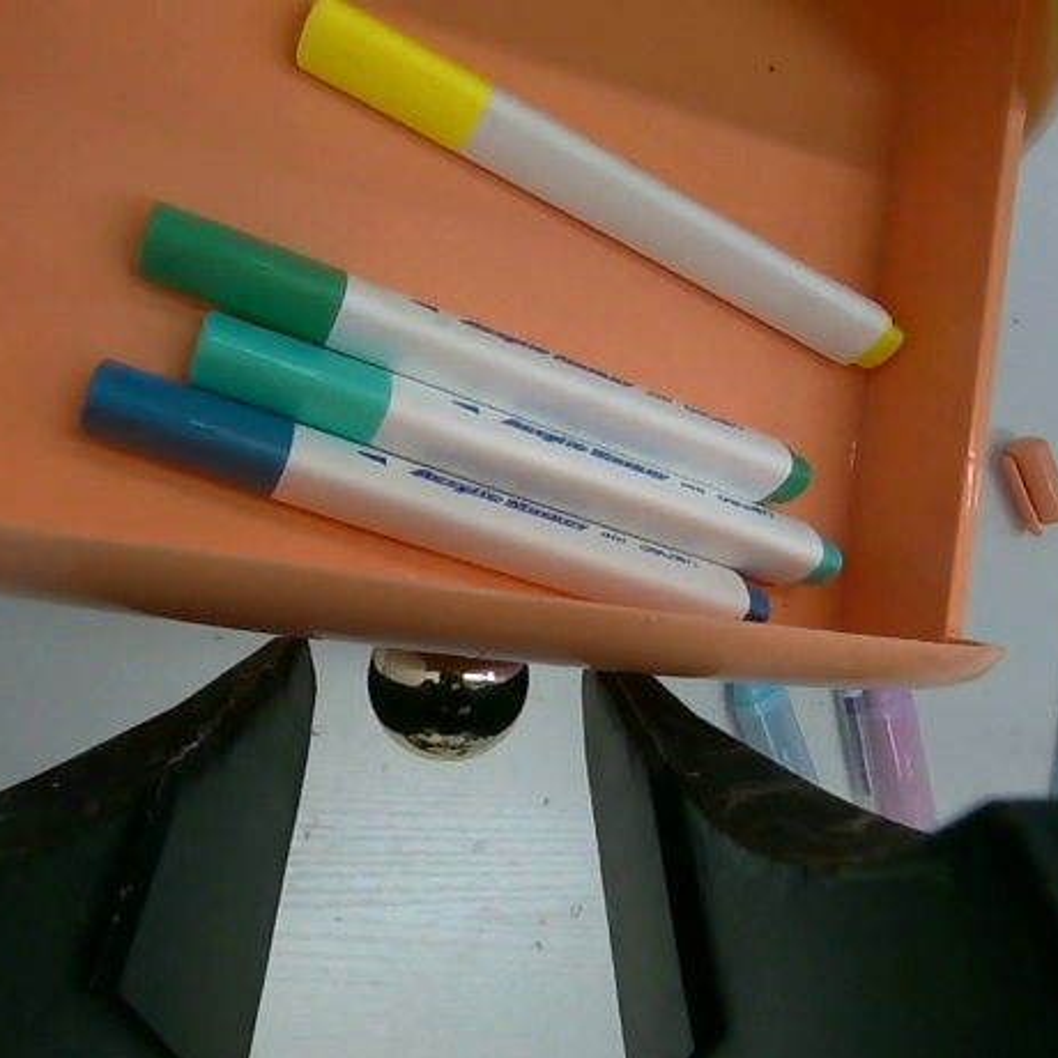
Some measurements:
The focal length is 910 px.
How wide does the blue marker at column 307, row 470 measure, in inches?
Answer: 0.5 inches
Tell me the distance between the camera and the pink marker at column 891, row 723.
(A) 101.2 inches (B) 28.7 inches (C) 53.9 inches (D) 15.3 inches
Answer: (D) 15.3 inches
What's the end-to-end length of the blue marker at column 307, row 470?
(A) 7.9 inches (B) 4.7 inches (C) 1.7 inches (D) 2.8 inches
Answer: (B) 4.7 inches
